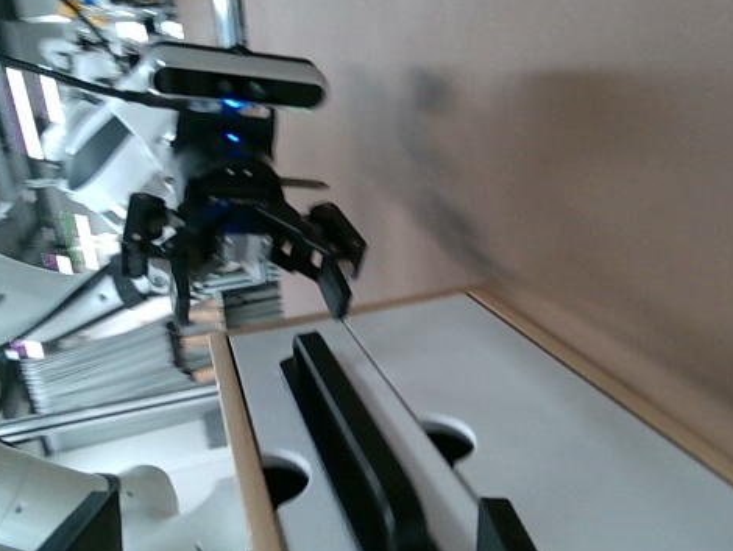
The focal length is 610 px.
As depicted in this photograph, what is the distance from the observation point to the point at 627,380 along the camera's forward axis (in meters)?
0.315

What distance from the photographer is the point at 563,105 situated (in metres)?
0.329

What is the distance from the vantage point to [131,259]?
16.69 inches

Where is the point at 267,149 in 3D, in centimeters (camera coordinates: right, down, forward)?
(-6.8, -8.6, 41.3)

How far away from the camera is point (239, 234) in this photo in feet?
1.267

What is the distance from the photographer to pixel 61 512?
2.411 ft

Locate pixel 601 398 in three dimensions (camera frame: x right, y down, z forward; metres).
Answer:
(0.116, 0.061, 0.301)

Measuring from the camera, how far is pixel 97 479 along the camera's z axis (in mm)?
803

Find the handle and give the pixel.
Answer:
(357, 473)

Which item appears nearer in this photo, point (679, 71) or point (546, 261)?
point (679, 71)

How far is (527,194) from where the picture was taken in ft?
1.236

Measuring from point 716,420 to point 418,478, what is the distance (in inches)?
5.21

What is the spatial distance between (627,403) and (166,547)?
1.946 ft

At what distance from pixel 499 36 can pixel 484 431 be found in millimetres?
240

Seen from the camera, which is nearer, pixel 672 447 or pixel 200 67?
pixel 672 447

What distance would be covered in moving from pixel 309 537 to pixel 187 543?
1.831 feet

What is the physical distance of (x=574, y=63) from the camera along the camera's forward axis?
314 mm

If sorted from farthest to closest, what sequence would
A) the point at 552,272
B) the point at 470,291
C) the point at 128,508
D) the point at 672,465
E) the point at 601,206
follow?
the point at 128,508 → the point at 470,291 → the point at 552,272 → the point at 601,206 → the point at 672,465
